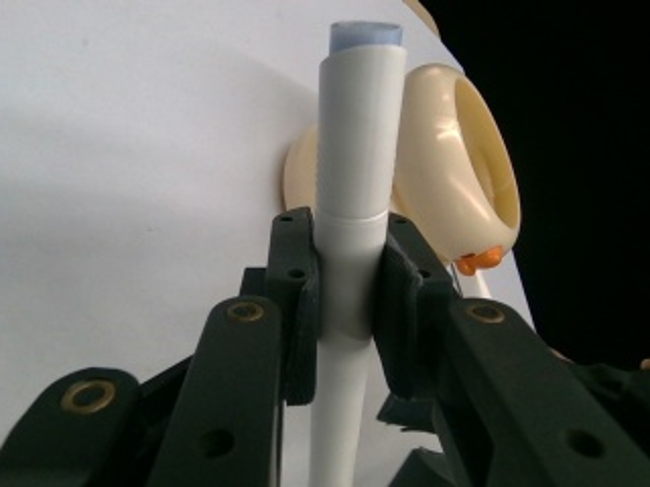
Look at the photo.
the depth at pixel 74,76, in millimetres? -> 160
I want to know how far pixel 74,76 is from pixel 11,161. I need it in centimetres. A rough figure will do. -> 5
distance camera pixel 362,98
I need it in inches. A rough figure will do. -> 3
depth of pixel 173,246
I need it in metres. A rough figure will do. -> 0.18
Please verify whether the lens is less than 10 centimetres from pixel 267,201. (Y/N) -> N
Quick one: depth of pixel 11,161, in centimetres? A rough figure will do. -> 13
